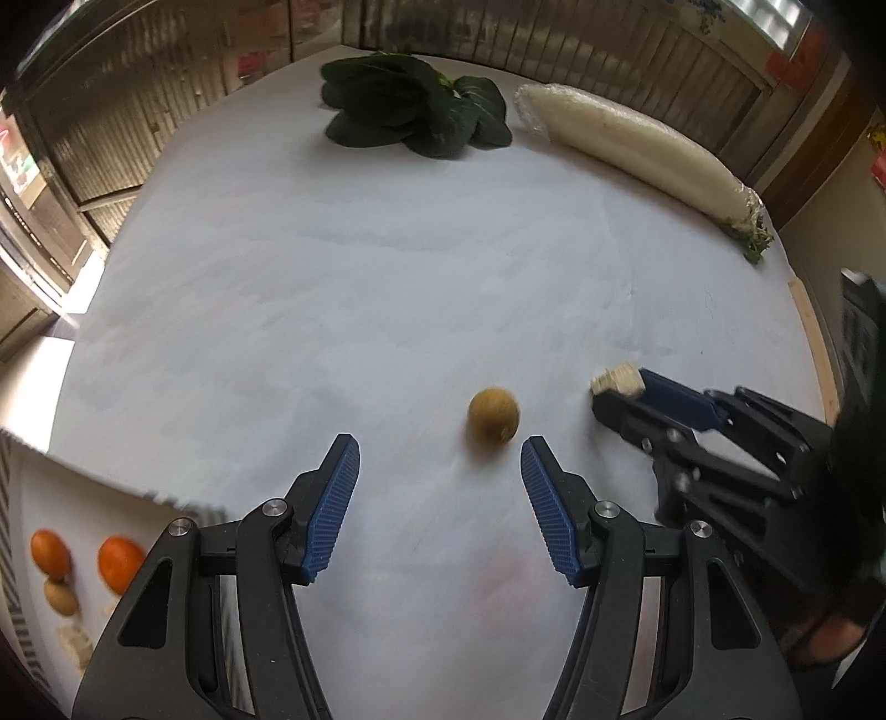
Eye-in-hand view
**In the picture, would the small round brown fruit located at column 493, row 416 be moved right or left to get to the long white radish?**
right

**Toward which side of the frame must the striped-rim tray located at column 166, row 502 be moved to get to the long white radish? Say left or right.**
right

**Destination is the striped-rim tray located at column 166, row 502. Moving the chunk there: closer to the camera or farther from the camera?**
closer

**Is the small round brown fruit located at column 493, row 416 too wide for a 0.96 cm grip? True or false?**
true

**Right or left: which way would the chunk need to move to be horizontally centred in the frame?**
left

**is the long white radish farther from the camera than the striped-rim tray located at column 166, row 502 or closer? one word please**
farther

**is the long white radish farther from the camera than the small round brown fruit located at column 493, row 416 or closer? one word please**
farther

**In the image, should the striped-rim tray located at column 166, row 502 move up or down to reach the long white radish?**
up

